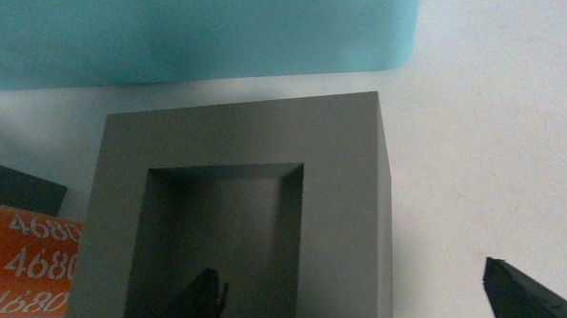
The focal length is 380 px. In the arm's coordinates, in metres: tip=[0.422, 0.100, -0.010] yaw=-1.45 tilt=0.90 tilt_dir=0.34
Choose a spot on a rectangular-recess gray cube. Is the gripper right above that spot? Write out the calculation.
Rectangular-recess gray cube: pixel (343, 174)
Where the gripper would land: (335, 273)
Offset right in the picture ≈ 0.004 m
Offset up in the picture ≈ 0.024 m
Picture right, in the arm's axes = (cos(yaw), sin(yaw)) = (cos(-1.45), sin(-1.45)) = (0.121, -0.993)
Picture up, in the arm's axes = (-sin(yaw), cos(yaw)) = (0.993, 0.121)
Move = offset right × picture right + offset up × picture up = 0.004 × (0.121, -0.993) + 0.024 × (0.993, 0.121) = (0.024, -0.001) m
Target = tip + move = (0.422, 0.100) + (0.024, -0.001) = (0.446, 0.099) m
Length of the move = √(0.024² + (-0.001)²) = 0.024 m
Lined up (within 0.02 m)? 0.024 ≥ 0.02, so no
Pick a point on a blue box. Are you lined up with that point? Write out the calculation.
Blue box: pixel (191, 21)
Where the gripper would land: (335, 273)
Offset right in the picture ≈ -0.066 m
Offset up in the picture ≈ 0.111 m
Picture right, in the arm's axes = (cos(yaw), sin(yaw)) = (cos(-1.45), sin(-1.45)) = (0.121, -0.993)
Picture up, in the arm's axes = (-sin(yaw), cos(yaw)) = (0.993, 0.121)
Move = offset right × picture right + offset up × picture up = -0.066 × (0.121, -0.993) + 0.111 × (0.993, 0.121) = (0.102, 0.079) m
Target = tip + move = (0.422, 0.100) + (0.102, 0.079) = (0.524, 0.179) m
Length of the move = √(0.102² + 0.079²) = 0.129 m
Lined up (within 0.02 m)? 0.129 ≥ 0.02, so no
